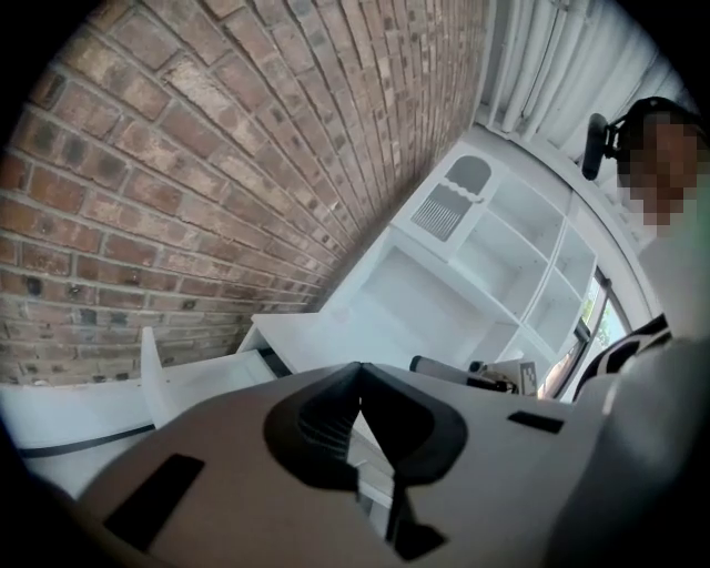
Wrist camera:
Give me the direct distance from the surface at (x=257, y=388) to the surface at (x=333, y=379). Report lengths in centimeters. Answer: ~3.9 cm
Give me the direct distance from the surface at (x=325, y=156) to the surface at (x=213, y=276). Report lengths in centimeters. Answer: ~43.9 cm
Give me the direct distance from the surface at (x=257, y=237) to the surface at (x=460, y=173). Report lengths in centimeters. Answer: ~89.8 cm
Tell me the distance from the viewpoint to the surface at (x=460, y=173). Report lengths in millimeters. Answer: ~647 mm
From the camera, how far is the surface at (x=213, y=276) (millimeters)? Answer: ~359 mm
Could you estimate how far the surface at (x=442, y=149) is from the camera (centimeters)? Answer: ~88.6 cm
